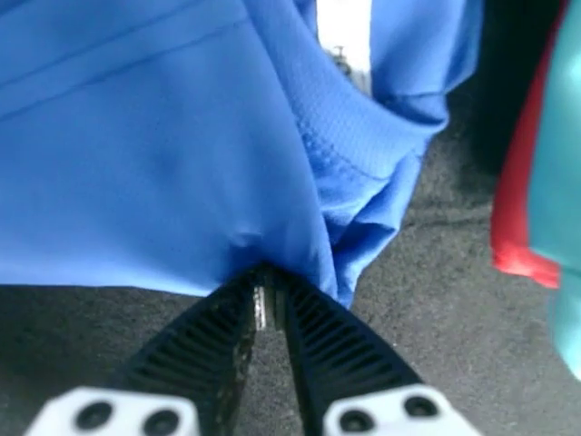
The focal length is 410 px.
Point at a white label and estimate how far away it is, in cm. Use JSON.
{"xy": [343, 20], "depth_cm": 9.0}
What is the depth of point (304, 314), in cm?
10.4
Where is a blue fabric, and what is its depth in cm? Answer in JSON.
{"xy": [186, 143], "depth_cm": 11.2}
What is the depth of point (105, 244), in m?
0.130
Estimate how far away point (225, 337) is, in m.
0.097
